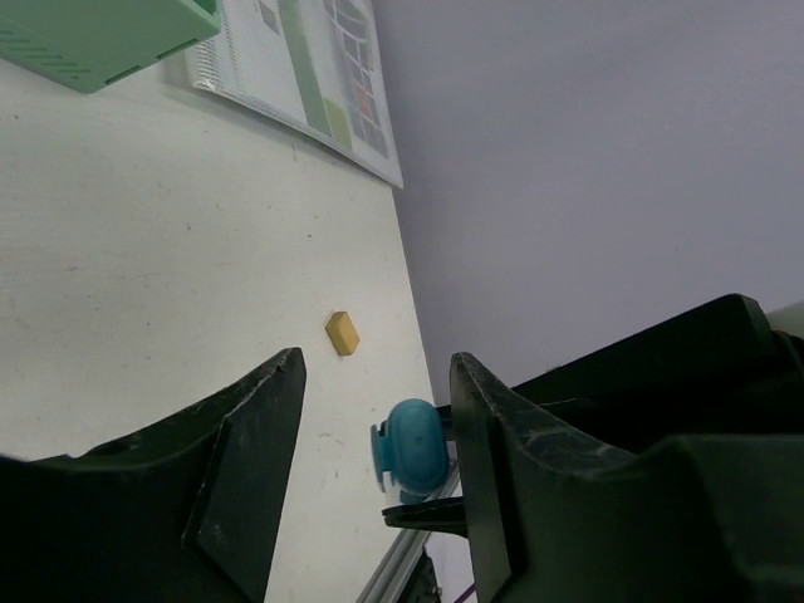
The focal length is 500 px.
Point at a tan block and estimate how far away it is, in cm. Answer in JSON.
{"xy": [342, 332], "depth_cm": 41.5}
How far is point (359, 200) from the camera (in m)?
0.499
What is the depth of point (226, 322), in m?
0.310
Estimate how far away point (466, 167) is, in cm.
60.4
